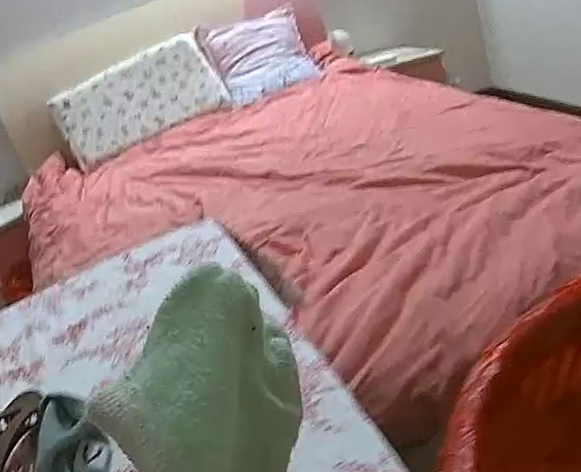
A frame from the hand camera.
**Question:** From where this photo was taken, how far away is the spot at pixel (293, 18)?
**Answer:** 243.8cm.

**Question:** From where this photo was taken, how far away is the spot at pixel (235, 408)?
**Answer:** 9.7cm.

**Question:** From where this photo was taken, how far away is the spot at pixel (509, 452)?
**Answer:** 30.6cm.

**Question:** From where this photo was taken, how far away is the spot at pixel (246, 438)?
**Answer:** 10.0cm.

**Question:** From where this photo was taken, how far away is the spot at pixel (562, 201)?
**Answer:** 93.5cm.

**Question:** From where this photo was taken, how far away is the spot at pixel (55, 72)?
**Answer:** 212.1cm.

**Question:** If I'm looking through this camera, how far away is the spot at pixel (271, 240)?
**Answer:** 106.8cm.

